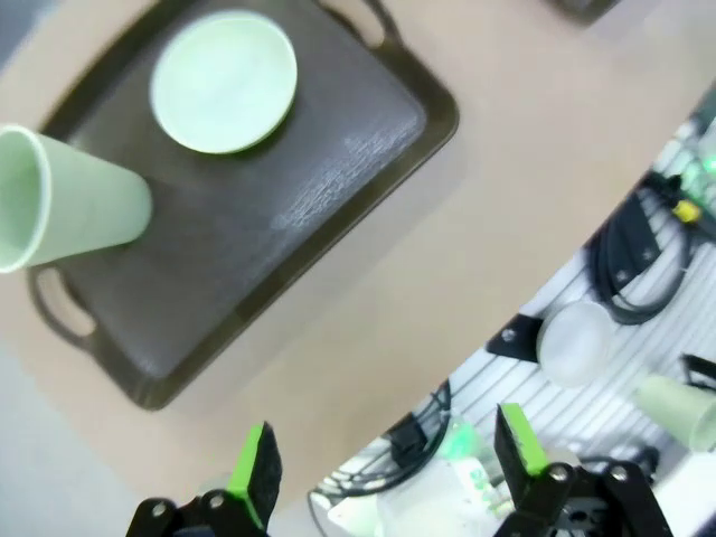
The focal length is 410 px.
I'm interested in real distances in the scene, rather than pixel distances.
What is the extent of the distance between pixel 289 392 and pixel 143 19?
37.6cm

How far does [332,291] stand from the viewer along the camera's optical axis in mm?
348

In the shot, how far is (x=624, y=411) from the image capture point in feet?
1.793

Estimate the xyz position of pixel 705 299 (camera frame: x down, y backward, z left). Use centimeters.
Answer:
(4.4, -52.7, -61.2)

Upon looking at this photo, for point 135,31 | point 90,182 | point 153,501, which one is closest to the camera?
point 153,501

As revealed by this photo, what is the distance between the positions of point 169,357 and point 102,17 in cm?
35.7

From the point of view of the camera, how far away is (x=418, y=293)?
0.352 m

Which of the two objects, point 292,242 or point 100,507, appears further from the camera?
point 100,507

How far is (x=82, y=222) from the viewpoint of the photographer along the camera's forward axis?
0.686 ft

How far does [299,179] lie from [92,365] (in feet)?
0.910

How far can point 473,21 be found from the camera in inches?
12.62

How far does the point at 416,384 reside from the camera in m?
0.363

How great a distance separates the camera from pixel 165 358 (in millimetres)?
342

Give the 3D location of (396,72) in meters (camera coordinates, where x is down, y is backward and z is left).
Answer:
(-0.174, -0.321, -0.034)

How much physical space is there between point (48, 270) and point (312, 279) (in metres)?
0.274

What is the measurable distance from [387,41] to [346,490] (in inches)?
20.46

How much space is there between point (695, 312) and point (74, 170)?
2.726 feet

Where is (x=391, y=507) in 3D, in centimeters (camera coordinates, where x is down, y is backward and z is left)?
(29.9, -46.4, -4.3)

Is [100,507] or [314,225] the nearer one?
[314,225]

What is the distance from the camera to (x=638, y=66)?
33.0 centimetres

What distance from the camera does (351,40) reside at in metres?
0.315

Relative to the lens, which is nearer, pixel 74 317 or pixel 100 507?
pixel 74 317

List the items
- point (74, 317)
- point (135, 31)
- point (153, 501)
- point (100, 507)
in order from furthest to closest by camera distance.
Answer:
point (100, 507), point (74, 317), point (135, 31), point (153, 501)
